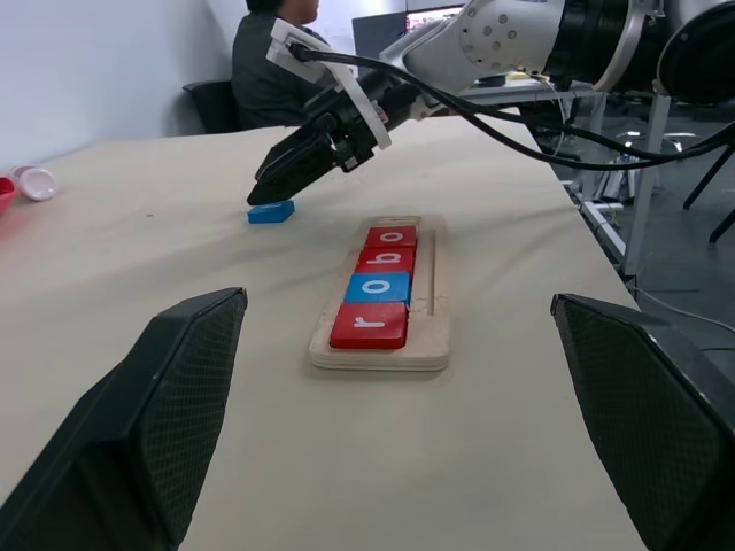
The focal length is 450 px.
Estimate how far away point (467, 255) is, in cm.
28.1
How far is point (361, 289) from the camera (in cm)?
23.2
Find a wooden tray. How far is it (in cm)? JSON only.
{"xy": [425, 352], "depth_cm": 19.0}
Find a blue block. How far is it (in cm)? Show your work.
Position in the image: (369, 287)
Opposite edges: (348, 287), (409, 287)
Size in pixels = 409 − 348 = 61 px
Real size ≈ 3.2 cm
Depth = focal length × real size / size in pixels = 450 × 3.2 / 61 = 23.6 cm
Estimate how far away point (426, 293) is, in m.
0.23
